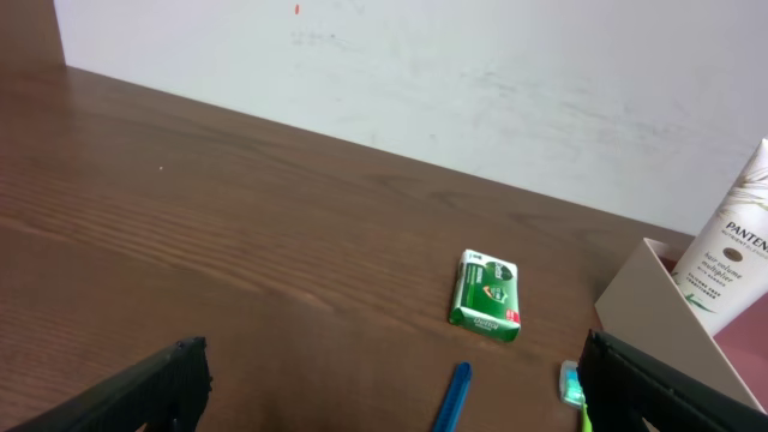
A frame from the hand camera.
**Question:** Scanning the photo from its right edge to its left, does the centre come before or after the tube?
**Answer:** after

**Question:** Which horizontal direction in the image must a gripper holding the green packet located at (484, 307) go to deliver it to the tube, right or left?
**Answer:** right

